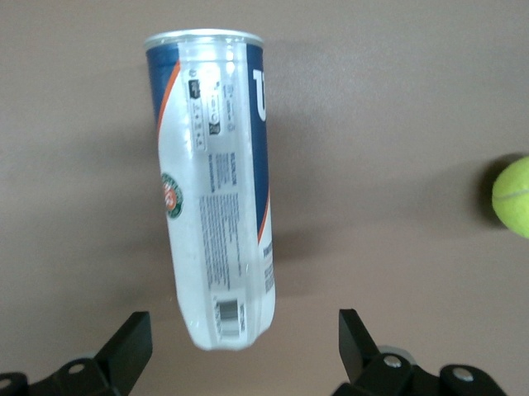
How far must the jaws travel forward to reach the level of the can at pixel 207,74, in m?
Around 0.030 meters forward.
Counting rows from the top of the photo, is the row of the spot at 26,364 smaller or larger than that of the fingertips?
The row number is larger for the spot at 26,364.
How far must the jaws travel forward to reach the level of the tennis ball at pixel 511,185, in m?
Around 0.079 meters forward.
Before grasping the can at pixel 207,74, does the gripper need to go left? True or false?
True
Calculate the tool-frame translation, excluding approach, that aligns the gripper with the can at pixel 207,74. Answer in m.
To center the can at pixel 207,74 on the tool axis, the gripper moves 0.022 meters to the left and 0.127 meters up.
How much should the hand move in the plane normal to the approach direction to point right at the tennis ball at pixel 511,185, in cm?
Move the gripper 19.5 centimeters to the right and 6.1 centimeters up.
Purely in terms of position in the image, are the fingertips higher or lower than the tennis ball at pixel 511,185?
In the image, the fingertips appear lower than the tennis ball at pixel 511,185.
